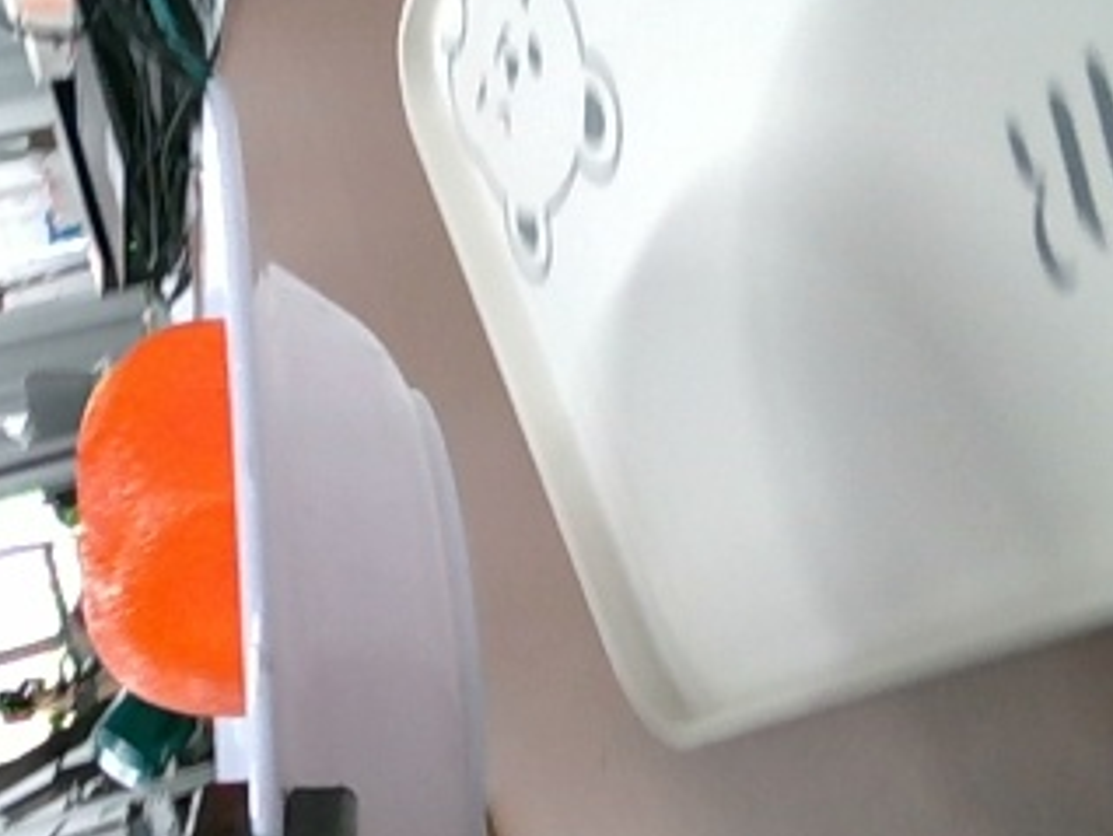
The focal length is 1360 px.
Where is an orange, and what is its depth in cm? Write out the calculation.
Location: (155, 459)
Opposite edges: (149, 339), (165, 709)
Apparent size = √((165 - 149)² + (709 - 339)²) = 370 px
True size ≈ 5.8 cm
Distance = focal length × true size / apparent size = 1360 × 5.8 / 370 = 21.3 cm
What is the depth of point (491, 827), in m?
0.688
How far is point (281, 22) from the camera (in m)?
0.709
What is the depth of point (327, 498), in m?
0.176
